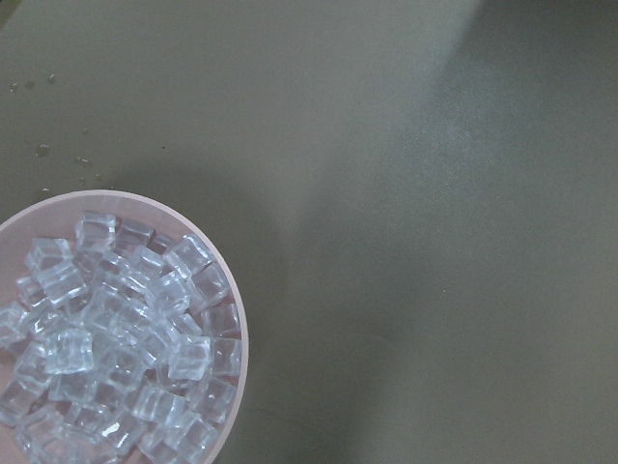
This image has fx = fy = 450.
Operator: If you measured straight from the point at [305, 112] to the point at [405, 162] with a ruler, what would you get, in inches? No need to be exact. Digits only.
Robot: 4
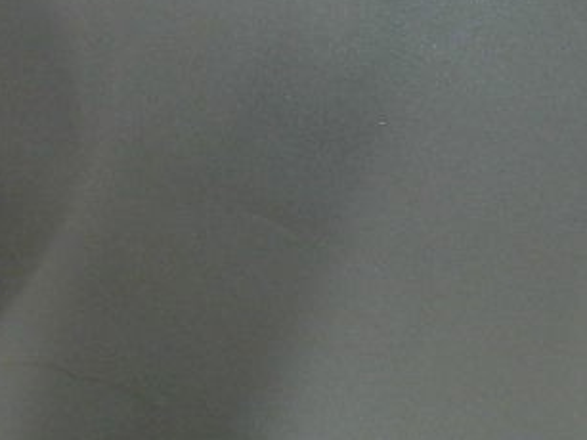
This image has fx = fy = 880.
Operator: If you measured straight from the point at [362, 75] to the point at [557, 375] with a ruler, what would you get, in inches? No need to be exact. Digits only.
Robot: 6
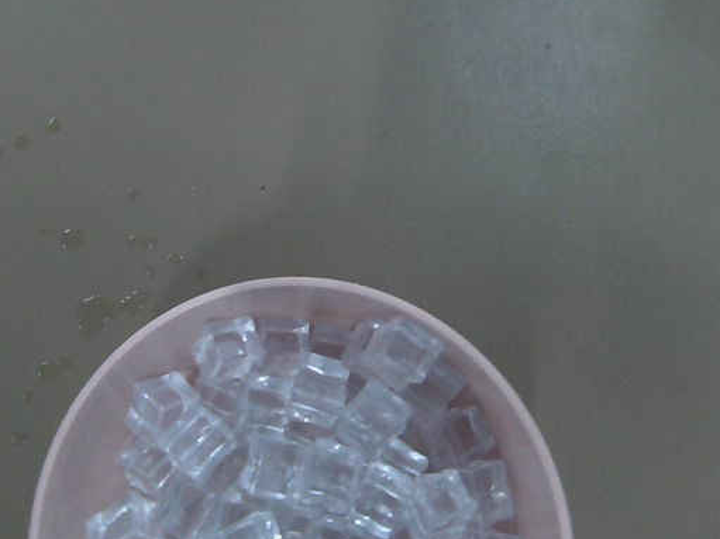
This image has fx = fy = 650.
Operator: If you measured straight from the point at [565, 203] to the point at [148, 99] with a ruler, what would you get, in inches? No need to be exact. Digits only.
Robot: 9
